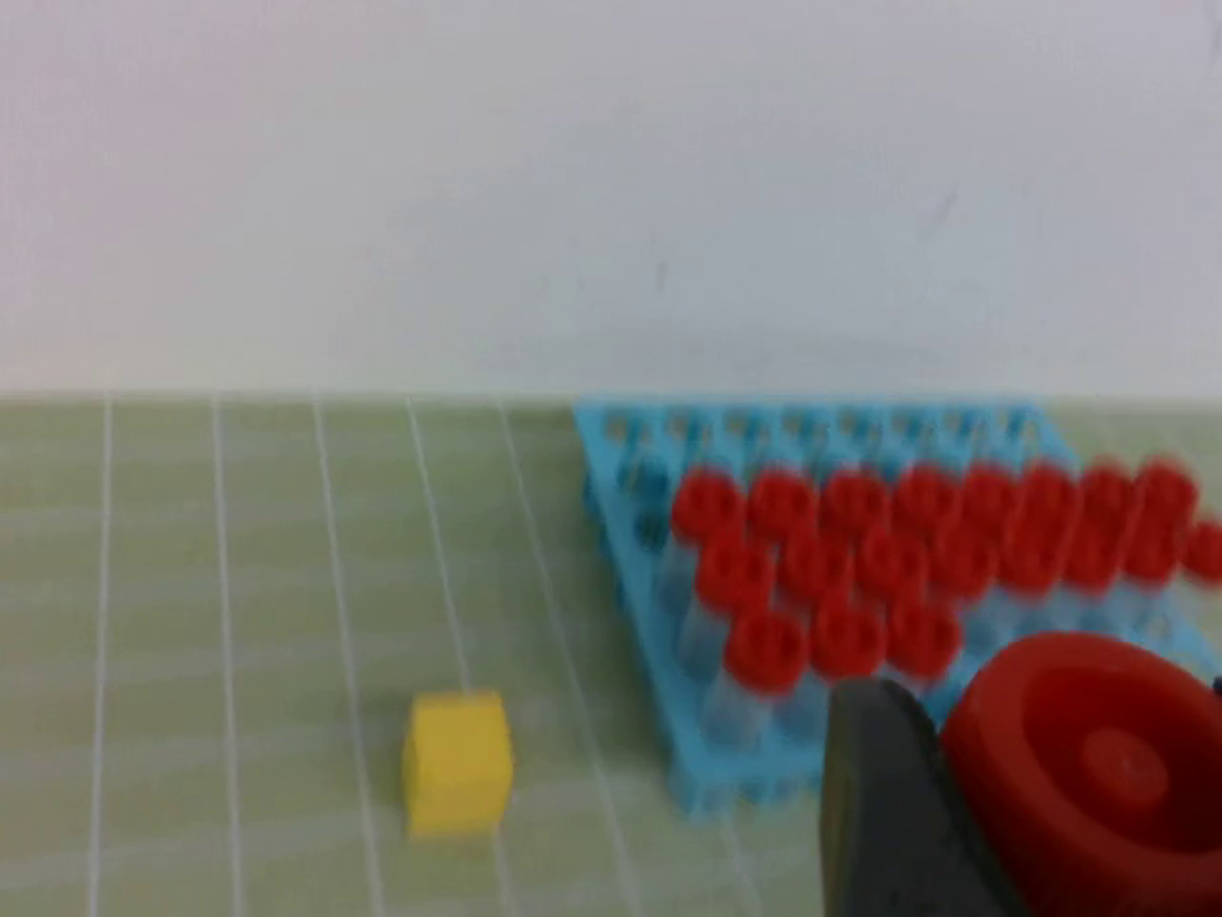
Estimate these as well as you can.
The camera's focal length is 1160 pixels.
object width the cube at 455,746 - 4.6 cm
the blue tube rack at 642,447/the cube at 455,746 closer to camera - the cube
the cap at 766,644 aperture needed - 3.0 cm
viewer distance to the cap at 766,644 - 42.9 cm
